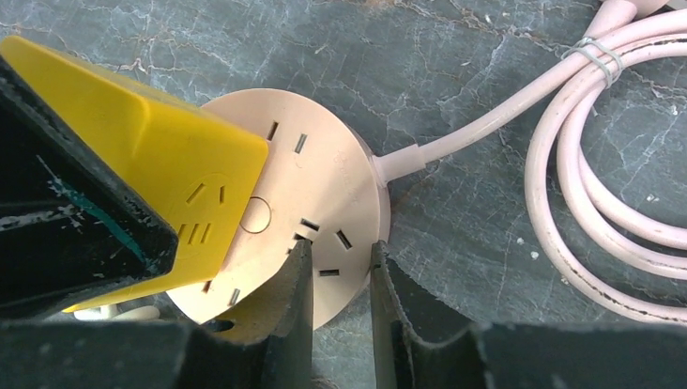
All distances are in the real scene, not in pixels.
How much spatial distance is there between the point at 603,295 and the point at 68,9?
34.7 cm

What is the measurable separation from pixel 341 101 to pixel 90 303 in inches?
5.24

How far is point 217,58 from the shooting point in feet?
0.736

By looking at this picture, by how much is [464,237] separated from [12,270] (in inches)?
5.59

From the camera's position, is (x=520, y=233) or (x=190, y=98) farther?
(x=190, y=98)

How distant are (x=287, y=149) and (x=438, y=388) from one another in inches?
4.83

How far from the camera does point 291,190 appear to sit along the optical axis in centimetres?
15.6

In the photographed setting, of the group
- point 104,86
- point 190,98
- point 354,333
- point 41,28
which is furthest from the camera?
point 41,28

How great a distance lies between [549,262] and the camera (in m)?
0.152

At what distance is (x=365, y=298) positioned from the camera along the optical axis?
0.174m

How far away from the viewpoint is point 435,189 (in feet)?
0.563

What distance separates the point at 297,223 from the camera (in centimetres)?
15.4

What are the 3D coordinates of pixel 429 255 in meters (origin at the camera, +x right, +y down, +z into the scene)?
(0.036, 0.025, 0.168)

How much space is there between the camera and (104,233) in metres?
0.089

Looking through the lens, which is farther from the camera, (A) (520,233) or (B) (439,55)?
(B) (439,55)

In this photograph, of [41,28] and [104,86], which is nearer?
[104,86]

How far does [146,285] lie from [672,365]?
0.121 meters

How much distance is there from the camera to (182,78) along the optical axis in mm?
231

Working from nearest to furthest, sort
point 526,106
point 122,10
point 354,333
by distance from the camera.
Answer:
point 526,106 < point 354,333 < point 122,10

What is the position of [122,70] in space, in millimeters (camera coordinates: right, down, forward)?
(-134, -75, 248)

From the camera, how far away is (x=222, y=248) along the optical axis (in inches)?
6.10

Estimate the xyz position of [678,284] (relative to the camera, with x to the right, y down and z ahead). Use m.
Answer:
(0.116, 0.031, 0.137)
